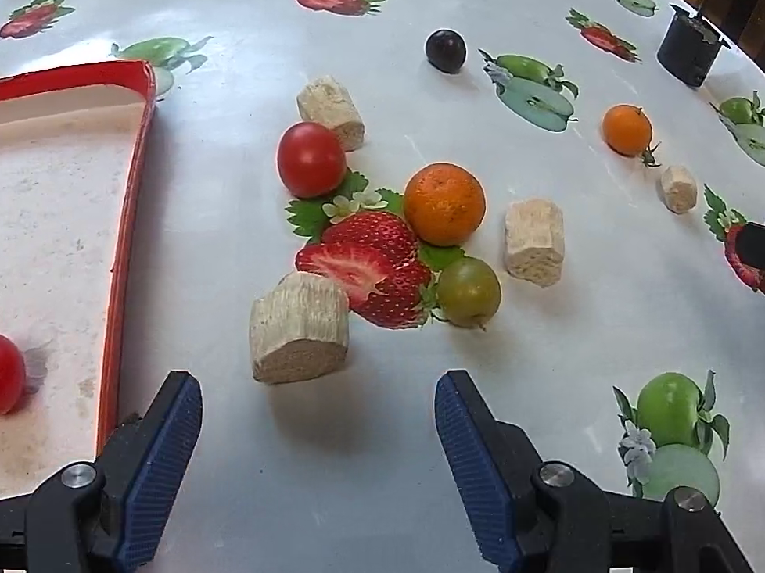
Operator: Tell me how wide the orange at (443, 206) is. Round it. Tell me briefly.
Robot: The breadth of the orange at (443, 206) is about 3 cm.
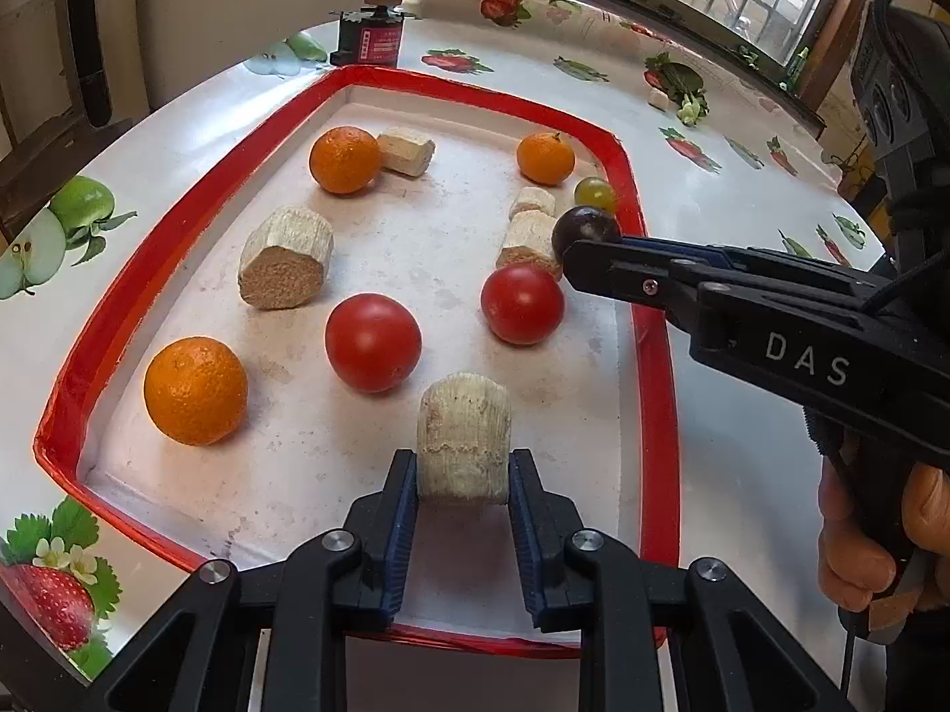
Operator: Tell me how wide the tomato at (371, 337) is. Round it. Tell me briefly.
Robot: The breadth of the tomato at (371, 337) is about 3 cm.
